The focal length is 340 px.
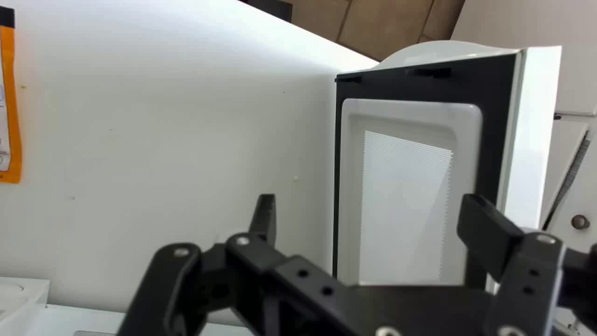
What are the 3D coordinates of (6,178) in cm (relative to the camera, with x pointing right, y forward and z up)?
(-34.3, 39.9, -1.1)

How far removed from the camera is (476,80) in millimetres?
234

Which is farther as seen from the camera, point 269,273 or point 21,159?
point 21,159

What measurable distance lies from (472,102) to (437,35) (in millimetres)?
1226

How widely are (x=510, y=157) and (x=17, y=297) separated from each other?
502 millimetres

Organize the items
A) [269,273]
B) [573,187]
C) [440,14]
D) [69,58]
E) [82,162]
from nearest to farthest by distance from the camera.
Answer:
[269,273] → [69,58] → [82,162] → [573,187] → [440,14]

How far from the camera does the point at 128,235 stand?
45.4cm

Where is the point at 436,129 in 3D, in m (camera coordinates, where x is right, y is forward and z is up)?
(0.110, 0.278, 0.033)

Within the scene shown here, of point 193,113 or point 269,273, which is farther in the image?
point 193,113

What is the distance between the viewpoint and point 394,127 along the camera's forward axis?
0.341 metres

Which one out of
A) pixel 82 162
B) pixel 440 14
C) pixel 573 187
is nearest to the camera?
pixel 82 162

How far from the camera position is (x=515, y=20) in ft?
3.472

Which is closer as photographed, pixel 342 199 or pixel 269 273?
pixel 269 273

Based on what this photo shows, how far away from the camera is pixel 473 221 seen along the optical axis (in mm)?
147

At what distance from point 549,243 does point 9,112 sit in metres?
0.492

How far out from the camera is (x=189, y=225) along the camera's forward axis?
0.475 metres

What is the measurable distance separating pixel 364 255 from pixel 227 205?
0.658ft

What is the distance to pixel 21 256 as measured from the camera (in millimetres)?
424

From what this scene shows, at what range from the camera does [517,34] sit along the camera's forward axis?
1.041 m

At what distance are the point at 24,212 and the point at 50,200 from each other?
31 mm

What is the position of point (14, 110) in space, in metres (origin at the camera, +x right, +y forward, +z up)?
(-0.319, 0.381, 0.065)

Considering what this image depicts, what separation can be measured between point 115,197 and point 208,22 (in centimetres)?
25.0

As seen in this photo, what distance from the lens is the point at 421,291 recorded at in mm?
93
